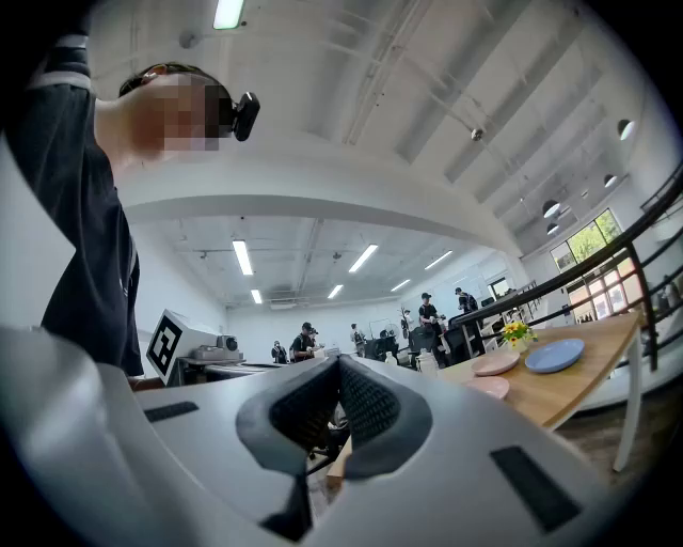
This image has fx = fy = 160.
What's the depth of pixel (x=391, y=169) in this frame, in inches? Depth: 77 in.
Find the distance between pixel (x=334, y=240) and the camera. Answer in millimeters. Roughly 3879 mm from the viewpoint.
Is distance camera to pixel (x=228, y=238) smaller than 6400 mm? yes
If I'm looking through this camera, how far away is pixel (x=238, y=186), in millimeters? Approximately 998 mm.
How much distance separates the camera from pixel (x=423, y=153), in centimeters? It's about 233 cm away.
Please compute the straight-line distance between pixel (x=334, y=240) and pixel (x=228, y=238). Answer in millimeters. I'd say 2350 mm.
